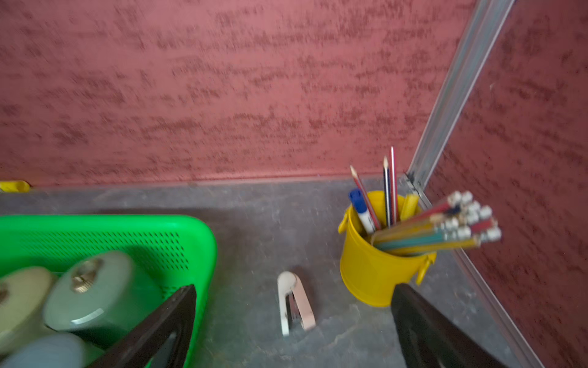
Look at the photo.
To be in line with the green basket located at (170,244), the fingertips should slide 7 inches left.
The Euclidean distance from the gripper fingertips to the white clip located at (291,286) is 8 inches.
The green basket lies ahead of the gripper tips, along the gripper axis, by 6 inches.
